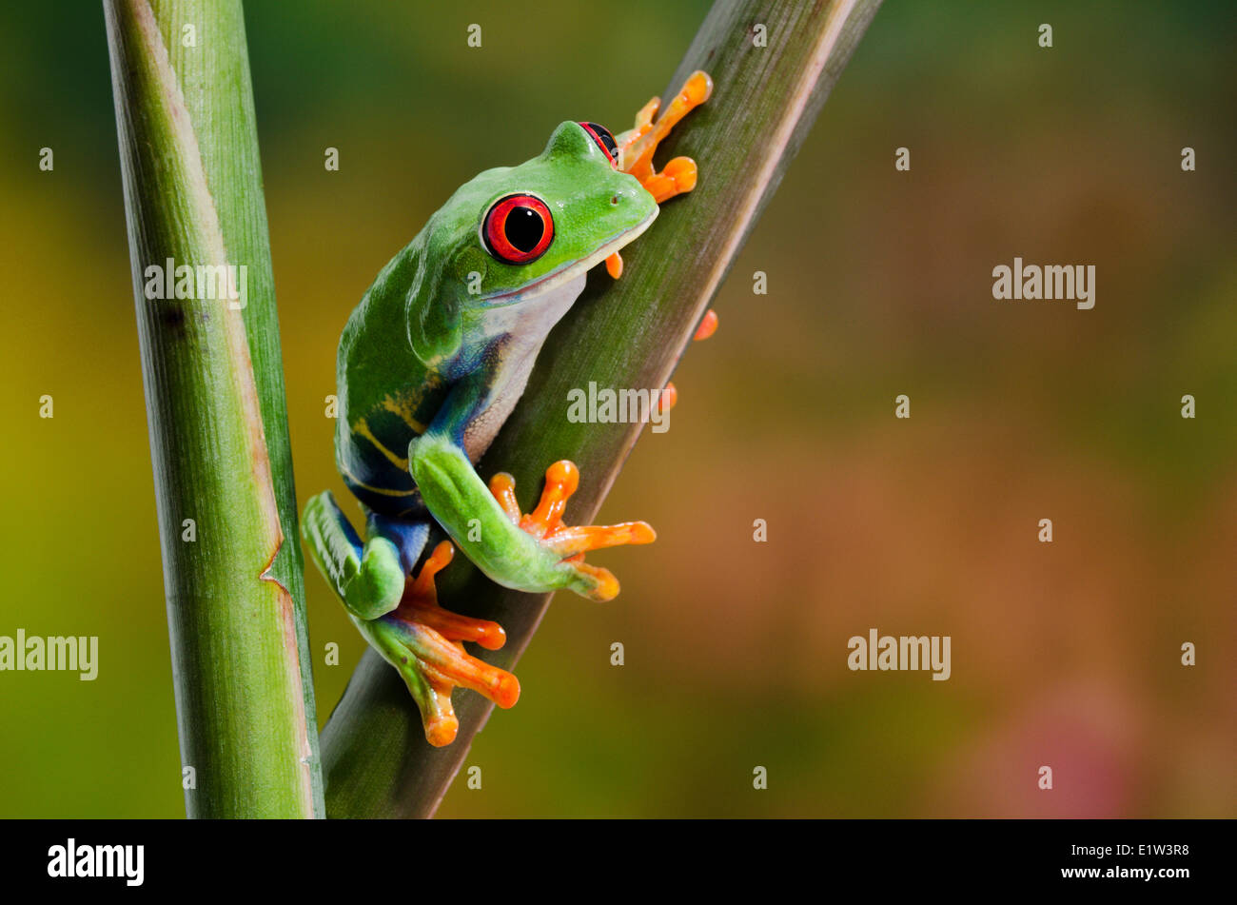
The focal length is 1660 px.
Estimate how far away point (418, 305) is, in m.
0.198
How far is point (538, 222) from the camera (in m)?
0.192
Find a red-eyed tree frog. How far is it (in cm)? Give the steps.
Position in the image: (469, 388)
Endpoints: (390, 660), (568, 127)
Apparent size = √((568 − 390)² + (660 − 127)²) = 562 px
Actual size ≈ 6.6 cm
Depth = focal length × actual size / apparent size = 1660 × 6.6 / 562 = 19.5 cm
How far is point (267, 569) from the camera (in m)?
0.149
